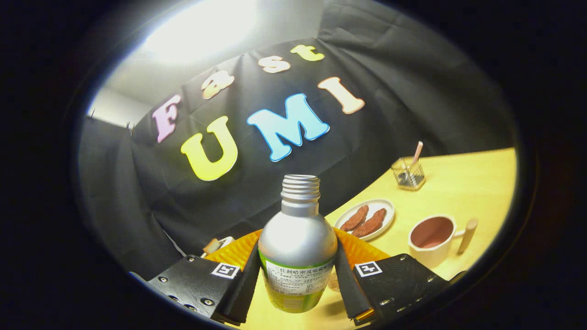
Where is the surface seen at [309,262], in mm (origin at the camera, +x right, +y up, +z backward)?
(7, -72, -84)

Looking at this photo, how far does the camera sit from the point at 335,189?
0.690 meters

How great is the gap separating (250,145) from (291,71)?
1.849ft

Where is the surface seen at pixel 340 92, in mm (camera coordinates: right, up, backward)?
(228, 500, -712)

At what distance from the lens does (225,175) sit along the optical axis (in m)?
0.640

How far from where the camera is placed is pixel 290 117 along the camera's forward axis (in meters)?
0.682

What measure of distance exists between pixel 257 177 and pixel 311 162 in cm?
25.7

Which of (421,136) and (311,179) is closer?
(311,179)

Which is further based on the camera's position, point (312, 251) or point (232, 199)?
point (232, 199)

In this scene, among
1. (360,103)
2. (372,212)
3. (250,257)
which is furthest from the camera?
(360,103)

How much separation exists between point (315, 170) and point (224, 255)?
2.032ft

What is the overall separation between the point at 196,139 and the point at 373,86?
108.1 cm

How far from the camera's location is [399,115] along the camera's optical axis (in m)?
0.734

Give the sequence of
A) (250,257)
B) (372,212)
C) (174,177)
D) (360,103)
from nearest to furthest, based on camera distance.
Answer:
1. (250,257)
2. (372,212)
3. (174,177)
4. (360,103)

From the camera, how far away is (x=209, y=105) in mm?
642

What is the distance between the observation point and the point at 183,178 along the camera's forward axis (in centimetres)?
61.1

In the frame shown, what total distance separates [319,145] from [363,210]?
39.6cm

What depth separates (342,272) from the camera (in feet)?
0.250

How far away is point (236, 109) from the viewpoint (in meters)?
0.656

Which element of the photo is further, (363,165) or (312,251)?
(363,165)

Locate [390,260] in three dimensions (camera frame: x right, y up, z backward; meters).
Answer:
(0.057, -0.065, -0.065)

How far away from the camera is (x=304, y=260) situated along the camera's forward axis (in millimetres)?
84

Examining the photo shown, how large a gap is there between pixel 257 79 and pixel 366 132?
687mm
